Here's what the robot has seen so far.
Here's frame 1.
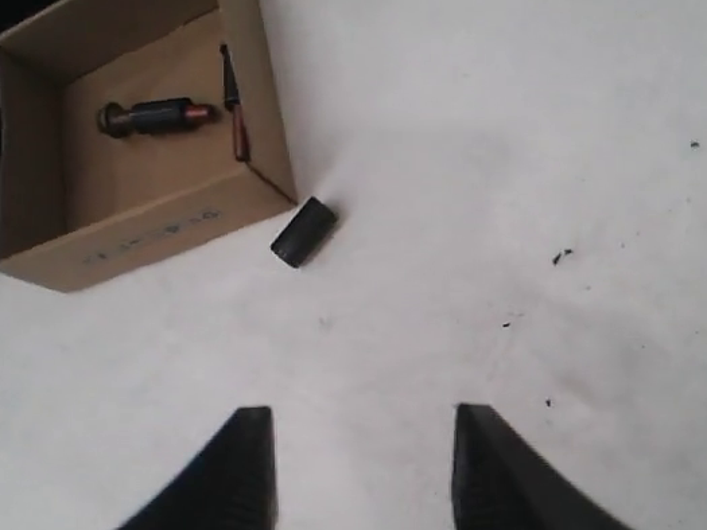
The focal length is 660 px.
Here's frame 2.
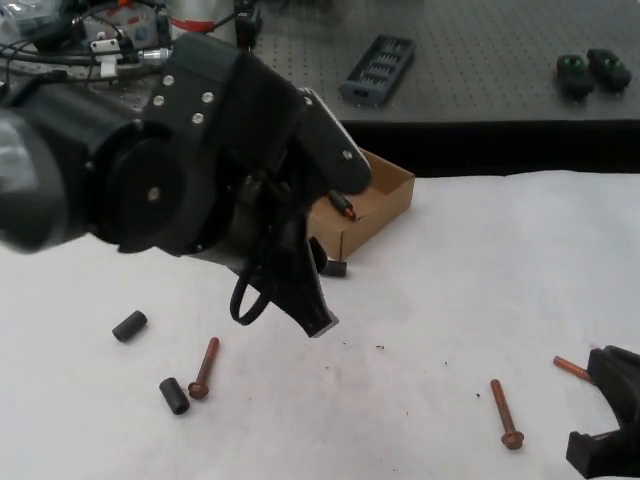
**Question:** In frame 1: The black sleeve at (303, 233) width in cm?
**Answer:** Around 1.8 centimetres.

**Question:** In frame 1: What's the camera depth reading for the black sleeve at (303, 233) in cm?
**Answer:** Around 31.2 centimetres.

